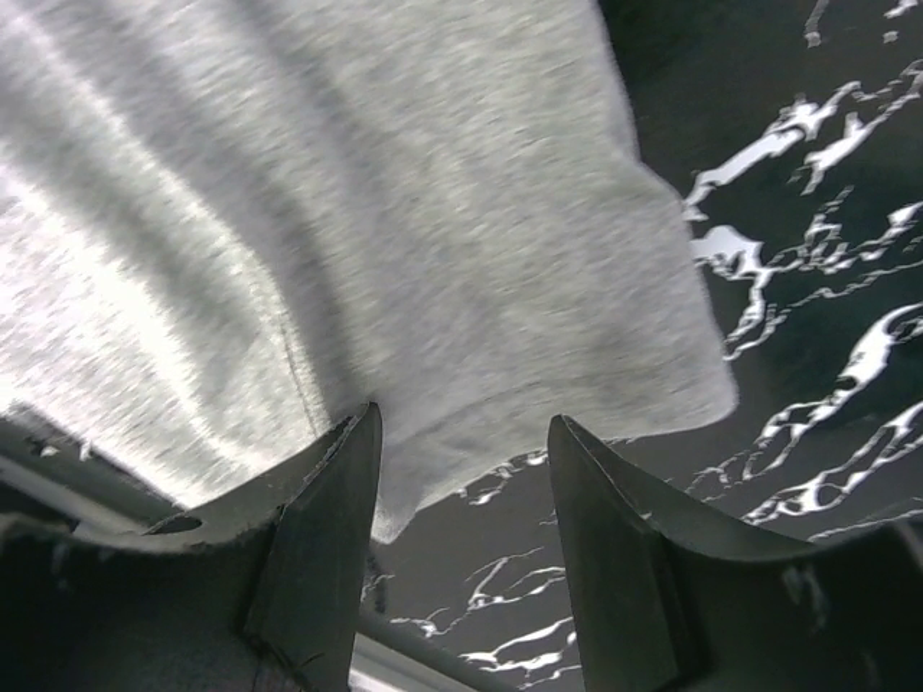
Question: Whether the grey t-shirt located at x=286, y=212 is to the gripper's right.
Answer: No.

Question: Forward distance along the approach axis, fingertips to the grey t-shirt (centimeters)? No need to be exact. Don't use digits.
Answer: Three centimetres.

